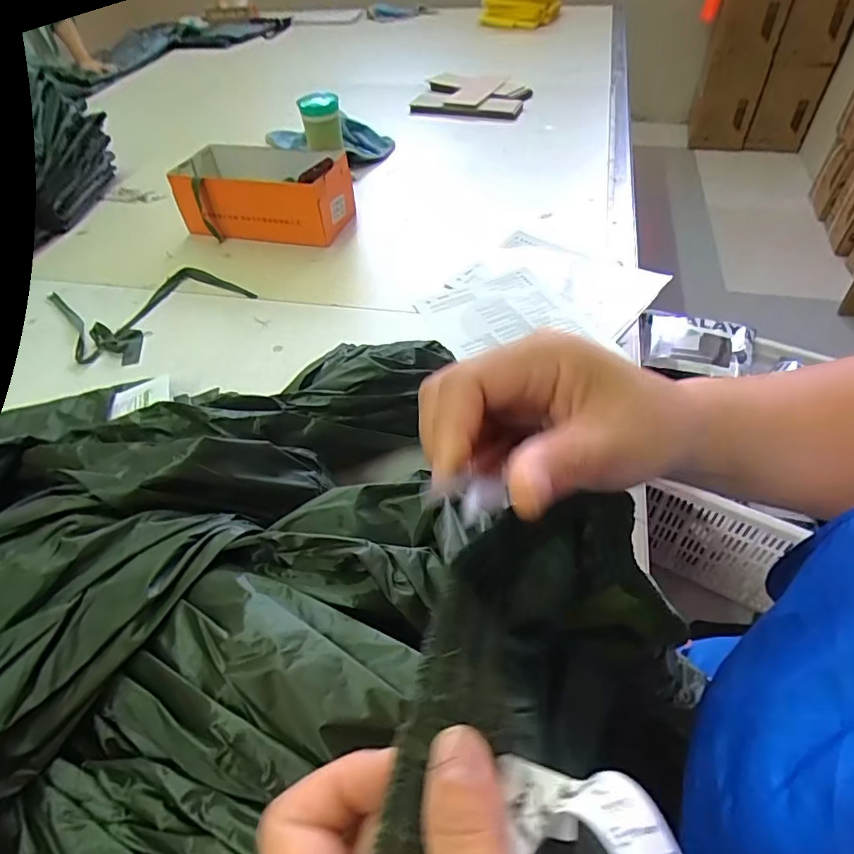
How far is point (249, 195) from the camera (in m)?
0.899
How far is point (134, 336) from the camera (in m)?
0.849
